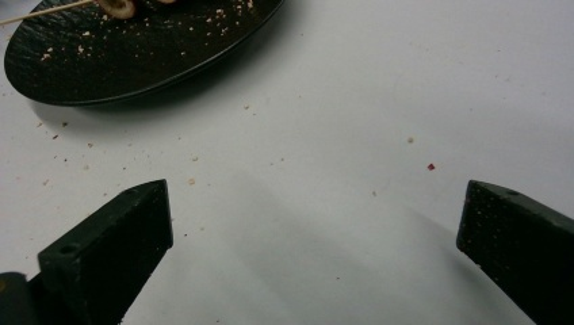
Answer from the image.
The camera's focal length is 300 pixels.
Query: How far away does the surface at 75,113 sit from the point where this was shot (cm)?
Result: 18.6 cm
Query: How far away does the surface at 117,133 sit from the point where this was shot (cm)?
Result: 16.9 cm
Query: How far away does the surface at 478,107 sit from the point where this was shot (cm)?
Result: 13.4 cm
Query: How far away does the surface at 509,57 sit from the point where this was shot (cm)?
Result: 14.6 cm
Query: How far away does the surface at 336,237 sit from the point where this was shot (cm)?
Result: 11.4 cm
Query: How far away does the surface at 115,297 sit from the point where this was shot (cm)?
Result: 6.3 cm
